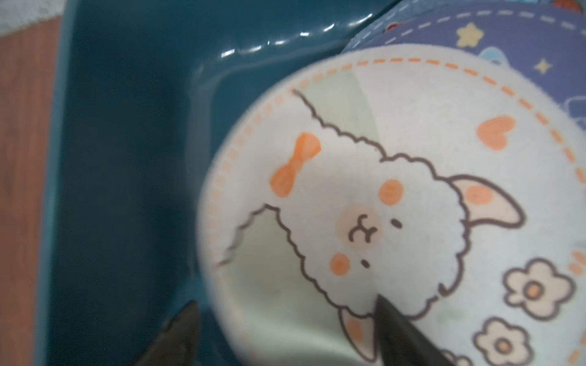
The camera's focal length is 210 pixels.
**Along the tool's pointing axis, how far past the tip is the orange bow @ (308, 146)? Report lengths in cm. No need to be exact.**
Estimated 4 centimetres.

